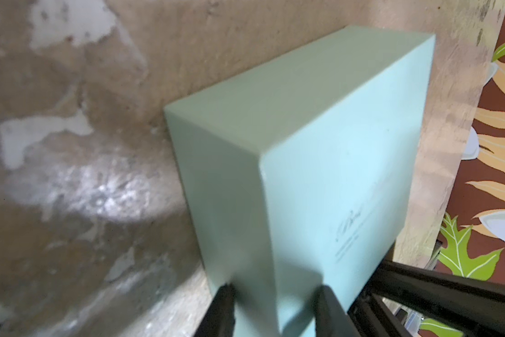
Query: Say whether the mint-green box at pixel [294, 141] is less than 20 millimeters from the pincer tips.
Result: No
